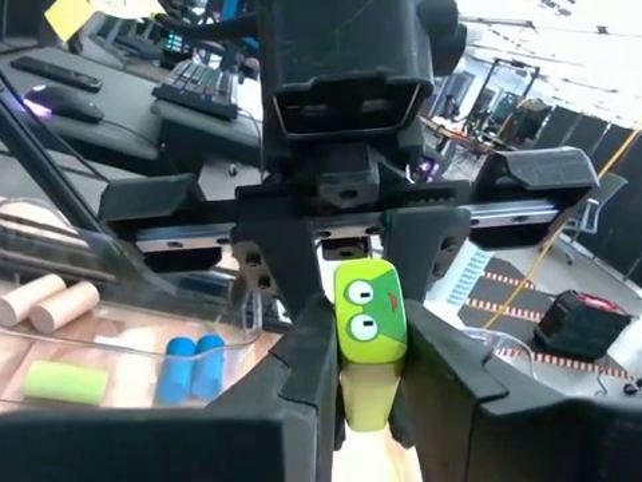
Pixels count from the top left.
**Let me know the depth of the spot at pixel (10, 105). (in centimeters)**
40.0

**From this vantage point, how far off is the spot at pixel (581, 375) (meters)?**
2.625

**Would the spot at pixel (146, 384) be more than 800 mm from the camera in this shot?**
nope

